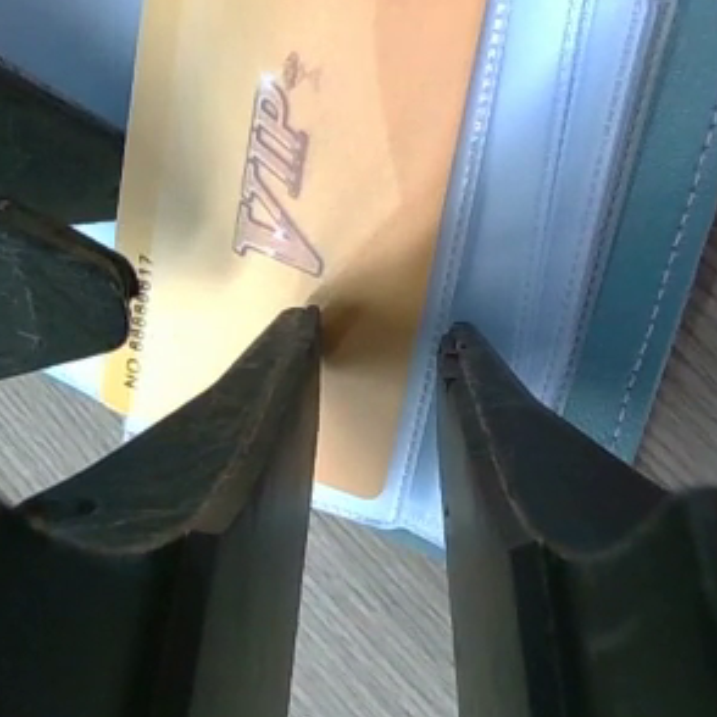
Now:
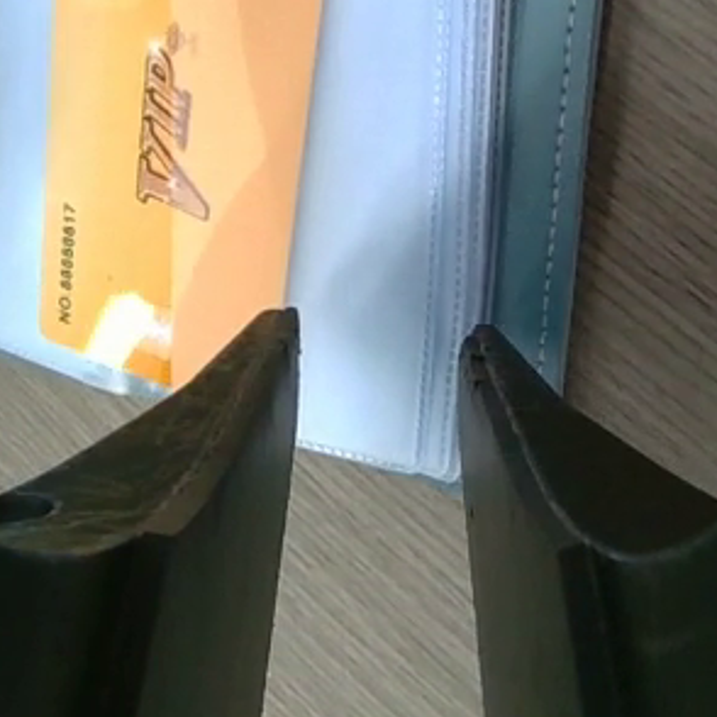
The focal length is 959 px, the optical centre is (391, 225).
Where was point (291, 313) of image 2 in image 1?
moved
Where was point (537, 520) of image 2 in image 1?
on the gripper
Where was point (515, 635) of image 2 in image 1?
on the gripper
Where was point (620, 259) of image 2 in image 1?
out of view
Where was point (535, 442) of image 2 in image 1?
on the gripper
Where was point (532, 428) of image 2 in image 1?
on the gripper
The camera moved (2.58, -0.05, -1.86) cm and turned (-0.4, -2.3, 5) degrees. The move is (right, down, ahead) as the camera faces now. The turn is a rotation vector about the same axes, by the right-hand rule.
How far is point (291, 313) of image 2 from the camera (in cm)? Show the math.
In image 1: it moved, so can't triangulate
Depth by eye: about 15.0 cm
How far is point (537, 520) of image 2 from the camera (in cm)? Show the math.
In image 1: it moves with the camera, so can't triangulate
Depth by eye: about 7.2 cm
